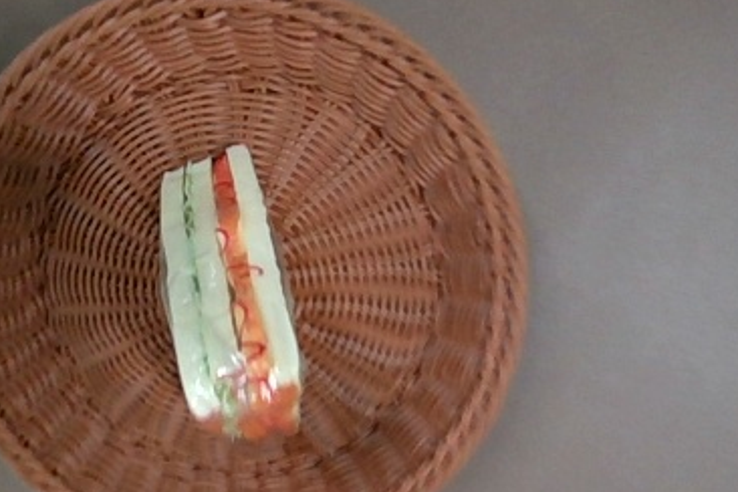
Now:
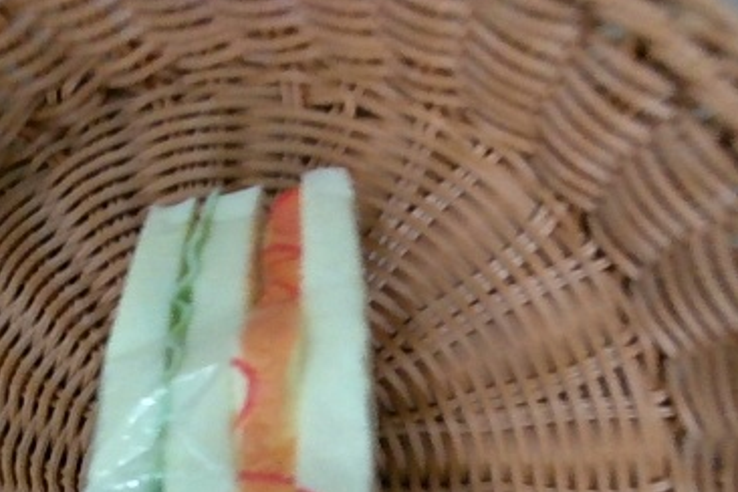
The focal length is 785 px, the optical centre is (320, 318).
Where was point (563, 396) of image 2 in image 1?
[380, 212]
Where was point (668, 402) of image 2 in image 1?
[426, 208]
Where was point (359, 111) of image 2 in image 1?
[268, 91]
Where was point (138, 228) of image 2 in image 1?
[163, 162]
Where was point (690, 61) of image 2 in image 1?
[403, 65]
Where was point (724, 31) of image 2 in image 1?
[414, 52]
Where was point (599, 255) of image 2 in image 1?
[387, 145]
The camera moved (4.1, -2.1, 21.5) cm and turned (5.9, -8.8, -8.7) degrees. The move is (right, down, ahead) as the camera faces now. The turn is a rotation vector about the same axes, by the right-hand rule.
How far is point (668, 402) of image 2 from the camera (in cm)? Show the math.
Match in image 1: (426, 208)
Lens distortion: small
Corrected for the turn = (426, 208) rotated by (-5.9, 8.8, 8.7) degrees = (561, 314)
Parallax in x = 561 - 668 = -107 px
Pixels from centre = 561 - 320 = 241 px
Depth = (focal length · move right - pixels from centre · move ahead) / parallax = (785 · 4.1 - 241 · 21.5) / (-107) = (3218.5 - 5181.5) / (-107) = -1963 / (-107) = 18.3 cm
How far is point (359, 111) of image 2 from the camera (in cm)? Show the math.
Match in image 1: (268, 91)
Lens distortion: small
Corrected for the turn = (268, 91) rotated by (-5.9, 8.8, 8.7) degrees = (417, 179)
Parallax in y = 179 - 111 = 68 px
Pixels from centre = 179 - 318 = -139 px
Depth = (focal length · move down - pixels from centre · move ahead) / parallax = (785 · (-2.1) - (-139) · 21.5) / 68 = (-1648.5 - (-2988.5)) / 68 = 1340 / 68 = 19.7 cm
